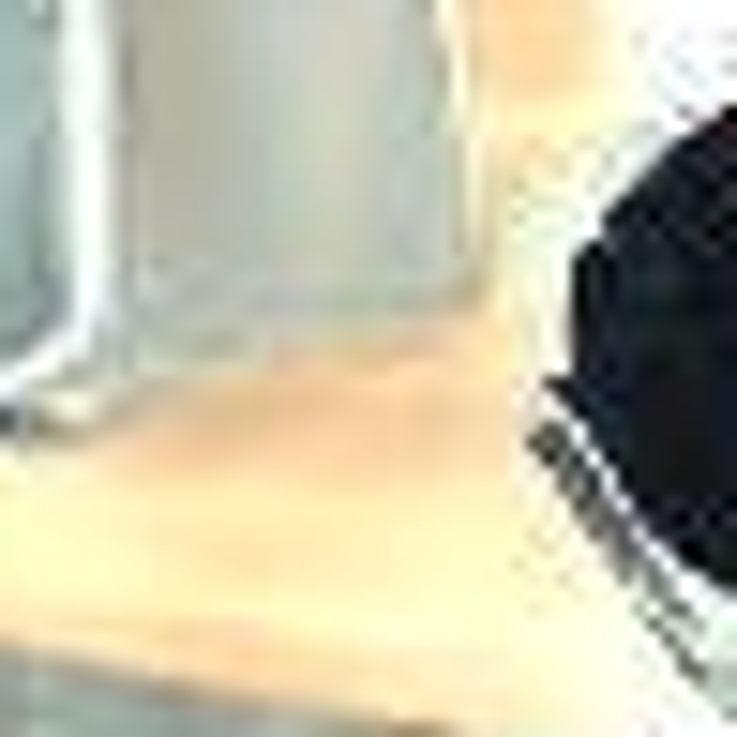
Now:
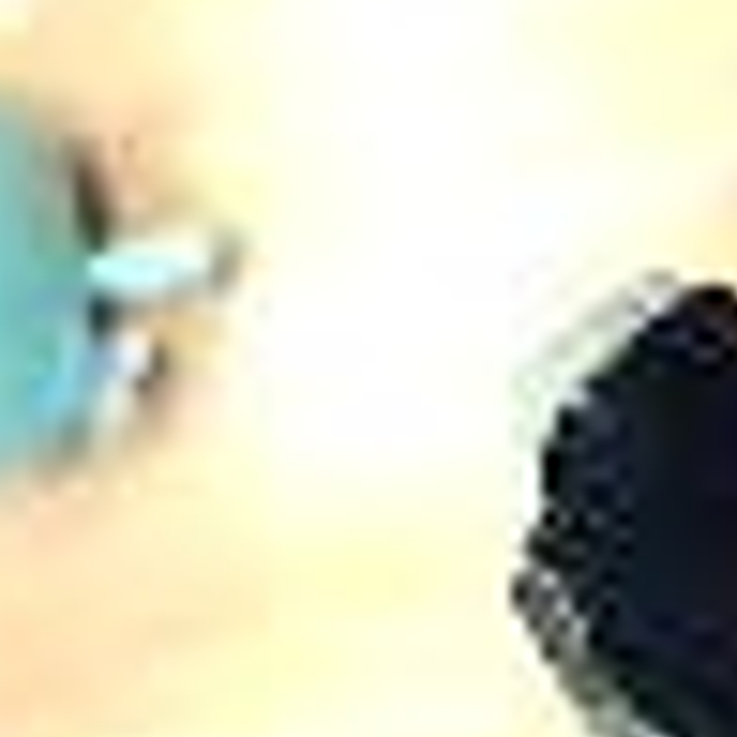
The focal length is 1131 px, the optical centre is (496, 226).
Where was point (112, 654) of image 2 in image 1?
out of view
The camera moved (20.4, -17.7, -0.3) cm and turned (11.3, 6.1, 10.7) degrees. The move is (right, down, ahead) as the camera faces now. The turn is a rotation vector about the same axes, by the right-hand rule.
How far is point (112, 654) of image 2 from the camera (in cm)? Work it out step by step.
Match in image 1: out of view, so can't triangulate
Depth by eye ≈ 32.8 cm
